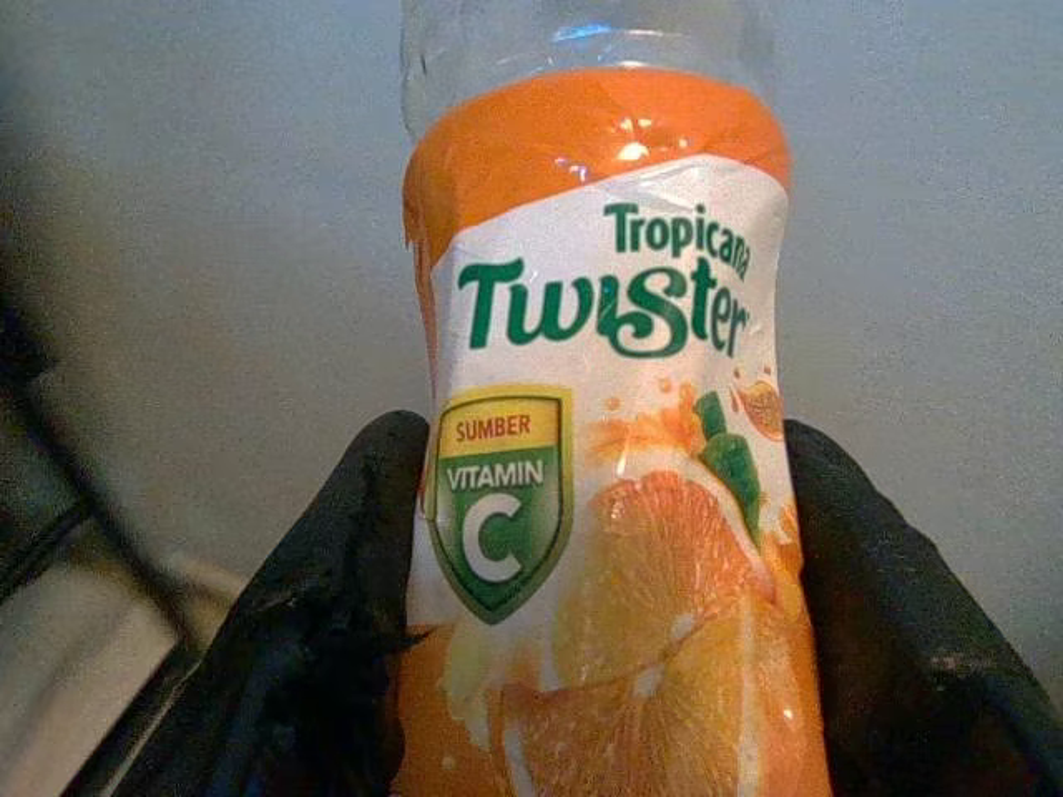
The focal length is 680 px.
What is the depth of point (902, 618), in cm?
6.2
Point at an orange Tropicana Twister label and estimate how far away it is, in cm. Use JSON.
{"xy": [608, 500], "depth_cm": 6.6}
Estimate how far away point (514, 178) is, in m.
0.075
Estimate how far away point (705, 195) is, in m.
0.075
